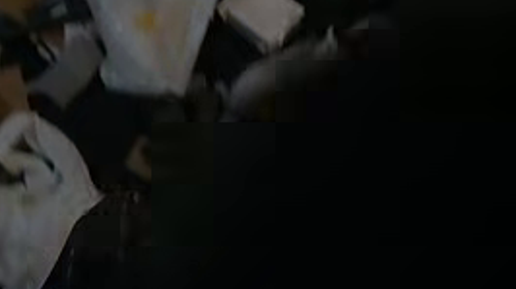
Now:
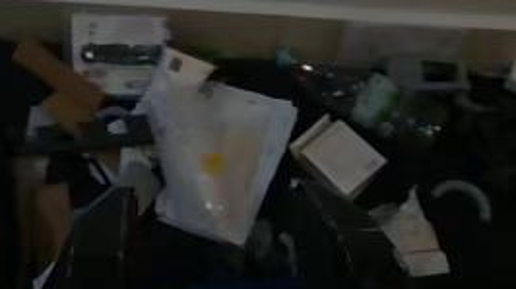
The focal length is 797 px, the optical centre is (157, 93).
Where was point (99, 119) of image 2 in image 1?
[42, 5]
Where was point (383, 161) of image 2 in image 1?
[301, 9]
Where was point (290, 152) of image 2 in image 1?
[217, 12]
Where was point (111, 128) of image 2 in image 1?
[54, 13]
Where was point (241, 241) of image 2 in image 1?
[180, 92]
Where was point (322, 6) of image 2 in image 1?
out of view
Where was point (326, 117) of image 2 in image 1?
out of view
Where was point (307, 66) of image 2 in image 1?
out of view
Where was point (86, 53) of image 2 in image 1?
out of view
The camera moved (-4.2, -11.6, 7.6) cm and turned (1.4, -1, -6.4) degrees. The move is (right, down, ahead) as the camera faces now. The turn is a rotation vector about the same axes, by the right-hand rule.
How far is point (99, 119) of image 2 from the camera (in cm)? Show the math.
Match in image 1: (42, 5)
Lens distortion: small
Corrected for the turn = (42, 5) rotated by (-1.4, 1, 6.4) degrees = (66, 13)
Shift in y = 13 − 119 = -106 px
Pixels from centre = 13 − 93 = -80 px
Depth = (focal length × move down − pixels from centre × move ahead) / shift = (797 × (-11.6) − (-80) × 7.6) / (-106) = (-9245.2 − (-608)) / (-106) = -8637.2 / (-106) = 81.5 cm
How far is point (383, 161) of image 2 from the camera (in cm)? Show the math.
Match in image 1: (301, 9)
Lens distortion: small
Corrected for the turn = (301, 9) rotated by (-1.4, 1, 6.4) degrees = (322, 46)
Shift in y = 46 − 161 = -115 px
Pixels from centre = 46 − 93 = -47 px
Depth = (focal length × move down − pixels from centre × move ahead) / shift = (797 × (-11.6) − (-47) × 7.6) / (-115) = (-9245.2 − (-357.2)) / (-115) = -8888 / (-115) = 77.3 cm
